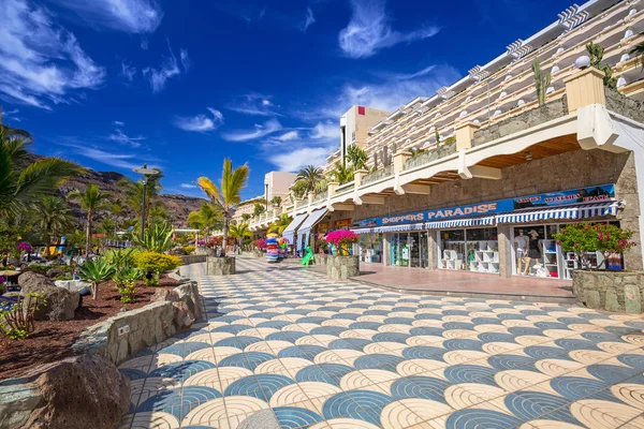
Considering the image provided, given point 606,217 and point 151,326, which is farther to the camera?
point 606,217

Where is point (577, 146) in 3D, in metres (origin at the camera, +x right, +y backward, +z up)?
(8.15, -9.90, 2.17)

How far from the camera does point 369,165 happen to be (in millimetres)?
52188

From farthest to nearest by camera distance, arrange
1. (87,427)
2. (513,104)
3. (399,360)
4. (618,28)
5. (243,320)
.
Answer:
(513,104) > (618,28) > (243,320) > (399,360) > (87,427)

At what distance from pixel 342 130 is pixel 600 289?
2596 inches

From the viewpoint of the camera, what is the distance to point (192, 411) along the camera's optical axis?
2775 mm

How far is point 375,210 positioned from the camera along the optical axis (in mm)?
21156

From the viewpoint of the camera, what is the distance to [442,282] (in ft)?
35.2

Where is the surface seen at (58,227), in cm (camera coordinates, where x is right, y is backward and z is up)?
(-2700, -3184, -137)

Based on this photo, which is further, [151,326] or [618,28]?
[618,28]

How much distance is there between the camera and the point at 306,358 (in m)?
4.00

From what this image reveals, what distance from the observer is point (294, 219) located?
2861 cm

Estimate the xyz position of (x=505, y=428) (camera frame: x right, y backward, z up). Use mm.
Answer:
(1453, -2467, -1700)

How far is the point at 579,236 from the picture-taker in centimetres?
691

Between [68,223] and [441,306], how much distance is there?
4060cm

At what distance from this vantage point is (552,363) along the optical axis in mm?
3781

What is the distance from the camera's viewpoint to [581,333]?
501 cm

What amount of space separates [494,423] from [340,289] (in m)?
7.86

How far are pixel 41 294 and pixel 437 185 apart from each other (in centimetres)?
1534

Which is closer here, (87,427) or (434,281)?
(87,427)

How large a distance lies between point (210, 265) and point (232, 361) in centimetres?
1192

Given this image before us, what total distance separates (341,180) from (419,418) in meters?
23.8

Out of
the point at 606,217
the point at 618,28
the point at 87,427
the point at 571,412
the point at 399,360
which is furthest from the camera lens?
the point at 618,28
